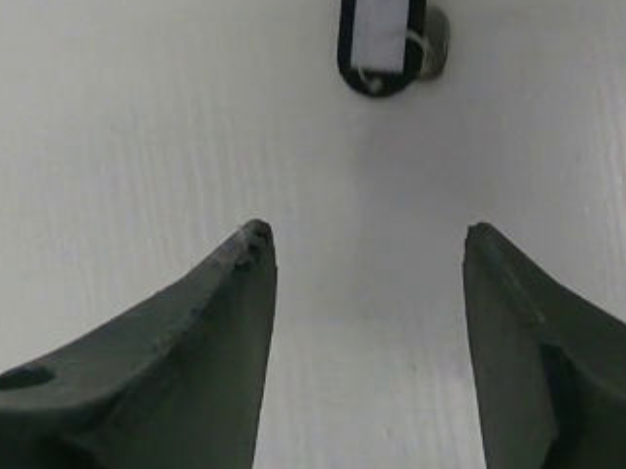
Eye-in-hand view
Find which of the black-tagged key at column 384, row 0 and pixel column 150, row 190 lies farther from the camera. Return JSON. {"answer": "pixel column 150, row 190"}
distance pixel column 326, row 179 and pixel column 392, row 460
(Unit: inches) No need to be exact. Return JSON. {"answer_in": 3}
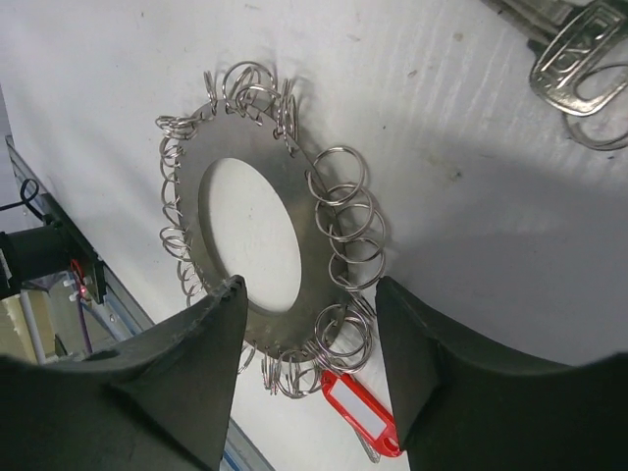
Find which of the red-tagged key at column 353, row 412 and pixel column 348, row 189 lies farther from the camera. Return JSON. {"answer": "red-tagged key at column 353, row 412"}
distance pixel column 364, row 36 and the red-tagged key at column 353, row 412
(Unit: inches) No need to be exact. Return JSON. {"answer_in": 6}
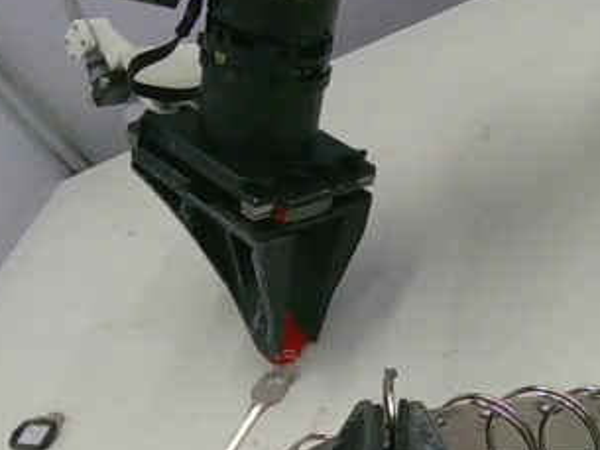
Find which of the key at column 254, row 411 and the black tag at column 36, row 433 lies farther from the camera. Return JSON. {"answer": "black tag"}
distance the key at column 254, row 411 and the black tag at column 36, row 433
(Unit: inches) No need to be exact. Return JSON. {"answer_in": 7}
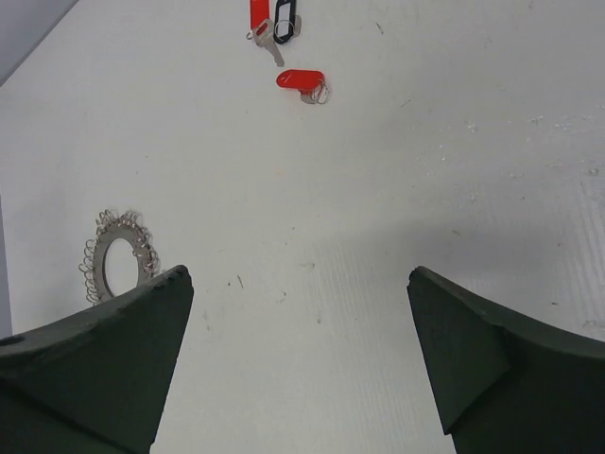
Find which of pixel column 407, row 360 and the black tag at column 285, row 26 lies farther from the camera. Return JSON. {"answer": "black tag at column 285, row 26"}
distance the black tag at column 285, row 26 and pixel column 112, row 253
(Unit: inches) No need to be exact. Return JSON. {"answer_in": 15}
